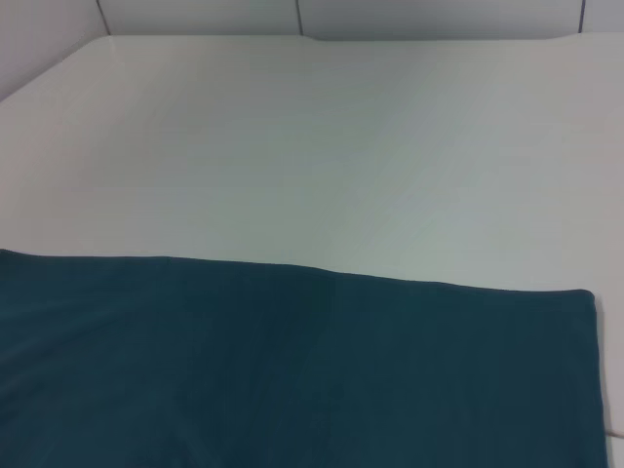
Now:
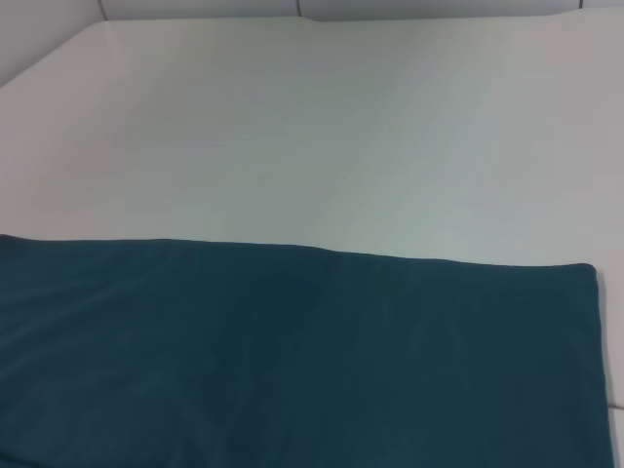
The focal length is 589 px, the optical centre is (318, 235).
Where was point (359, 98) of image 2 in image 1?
[359, 118]
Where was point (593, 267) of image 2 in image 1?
[591, 293]
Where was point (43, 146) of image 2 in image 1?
[44, 160]
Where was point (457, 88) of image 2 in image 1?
[457, 109]
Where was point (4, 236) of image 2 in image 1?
[3, 250]
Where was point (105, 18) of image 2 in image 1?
[109, 32]
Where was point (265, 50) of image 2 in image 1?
[267, 68]
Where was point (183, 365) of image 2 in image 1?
[181, 385]
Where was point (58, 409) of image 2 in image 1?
[54, 428]
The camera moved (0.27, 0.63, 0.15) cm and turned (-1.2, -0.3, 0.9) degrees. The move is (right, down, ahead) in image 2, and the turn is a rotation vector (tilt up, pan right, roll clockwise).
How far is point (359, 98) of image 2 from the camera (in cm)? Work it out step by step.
In image 1: (359, 118)
Lens distortion: small
Without the rotation = (359, 118) rotated by (1.2, 0.3, -0.9) degrees = (360, 104)
Shift in y = 104 − 98 = 6 px, too small to triangulate
Depth by eye ≈ 66.1 cm
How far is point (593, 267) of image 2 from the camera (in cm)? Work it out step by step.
In image 1: (591, 293)
Lens distortion: small
Without the rotation = (591, 293) rotated by (1.2, 0.3, -0.9) degrees = (595, 276)
Shift in y = 276 − 267 = 9 px, too small to triangulate
Depth by eye ≈ 42.1 cm
